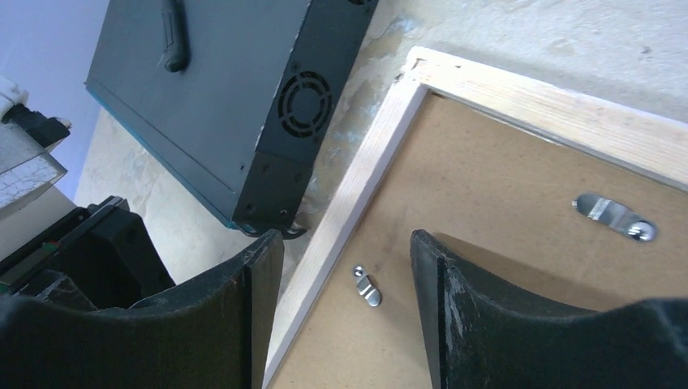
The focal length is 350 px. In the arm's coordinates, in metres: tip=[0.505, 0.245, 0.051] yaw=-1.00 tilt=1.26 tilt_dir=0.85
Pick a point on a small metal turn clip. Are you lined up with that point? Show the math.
Small metal turn clip: at (368, 291)
Where the gripper would land, going straight down: (380, 242)
Offset right in the picture ≈ -0.007 m
Offset up in the picture ≈ -0.023 m
Picture right, in the arm's axes = (cos(yaw), sin(yaw)) = (cos(-1.00), sin(-1.00)) = (0.540, -0.841)
Picture up, in the arm's axes = (-sin(yaw), cos(yaw)) = (0.841, 0.540)
Move = offset right × picture right + offset up × picture up = -0.007 × (0.540, -0.841) + (-0.023) × (0.841, 0.540) = (-0.023, -0.007) m
Goal = tip + move = (0.505, 0.245) + (-0.023, -0.007) = (0.482, 0.238) m
Distance to move = √((-0.023)² + (-0.007)²) = 0.024 m
Lined up (within 0.02 m)? 0.024 ≥ 0.02, so no
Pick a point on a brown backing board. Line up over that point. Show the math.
Brown backing board: at (481, 185)
Where the gripper would land, going straight down: (380, 242)
Offset right in the picture ≈ 0.051 m
Offset up in the picture ≈ 0.018 m
Picture right, in the arm's axes = (cos(yaw), sin(yaw)) = (cos(-1.00), sin(-1.00)) = (0.540, -0.841)
Picture up, in the arm's axes = (-sin(yaw), cos(yaw)) = (0.841, 0.540)
Move = offset right × picture right + offset up × picture up = 0.051 × (0.540, -0.841) + 0.018 × (0.841, 0.540) = (0.043, -0.033) m
Goal = tip + move = (0.505, 0.245) + (0.043, -0.033) = (0.548, 0.212) m
Distance to move = √(0.043² + (-0.033)²) = 0.054 m
Lined up already (within 0.02 m)? 0.054 ≥ 0.02, so no
